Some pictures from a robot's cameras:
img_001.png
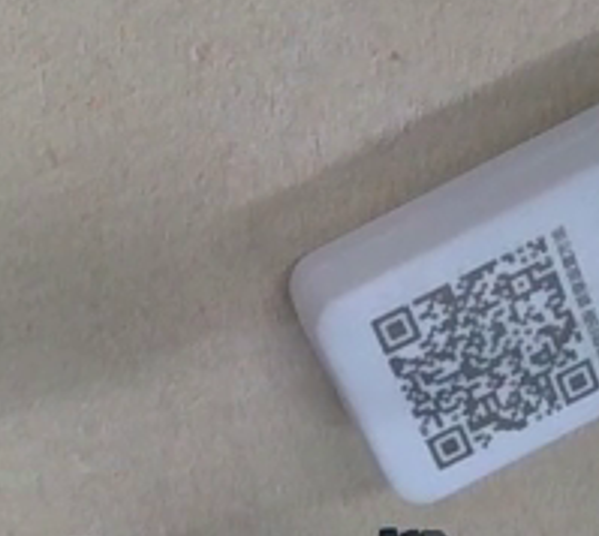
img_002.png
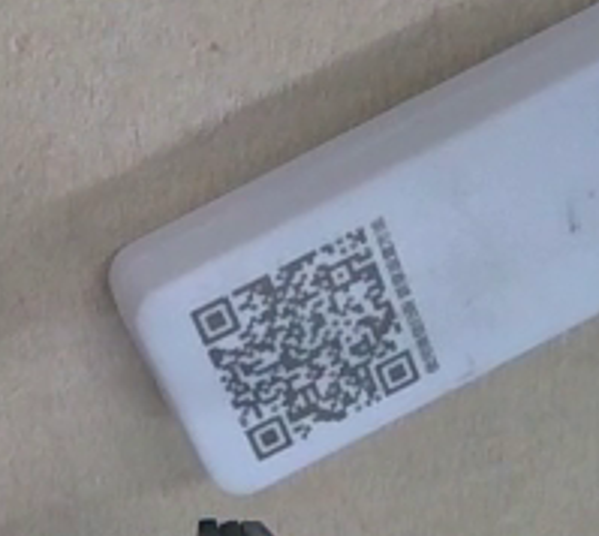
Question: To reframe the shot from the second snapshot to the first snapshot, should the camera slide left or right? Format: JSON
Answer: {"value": "left"}

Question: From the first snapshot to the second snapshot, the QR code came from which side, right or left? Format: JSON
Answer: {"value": "right"}

